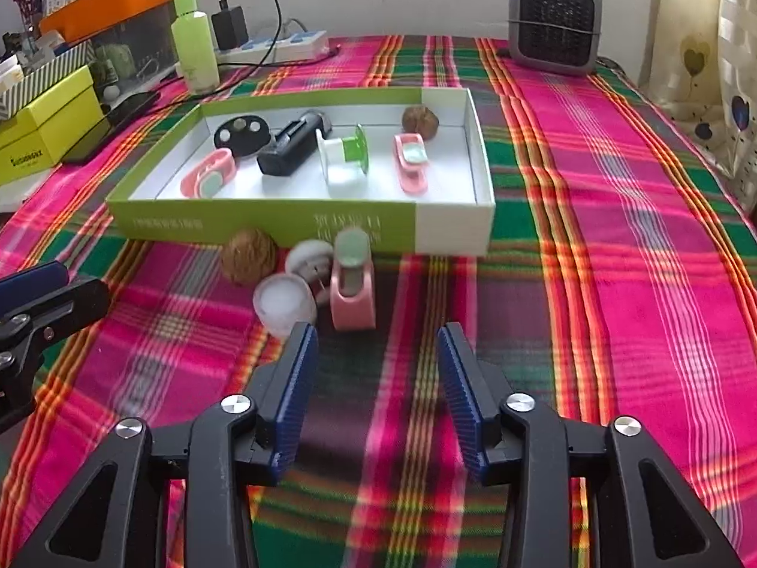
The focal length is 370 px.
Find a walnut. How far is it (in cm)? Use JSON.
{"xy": [249, 255], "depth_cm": 17.5}
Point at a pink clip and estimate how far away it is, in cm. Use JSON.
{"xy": [353, 297], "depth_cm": 15.5}
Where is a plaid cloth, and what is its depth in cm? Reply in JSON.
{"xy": [647, 258], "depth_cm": 17.5}
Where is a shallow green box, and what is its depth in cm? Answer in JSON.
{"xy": [269, 222], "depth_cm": 19.0}
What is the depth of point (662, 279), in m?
0.163
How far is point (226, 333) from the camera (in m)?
0.168
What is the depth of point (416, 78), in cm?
37.5
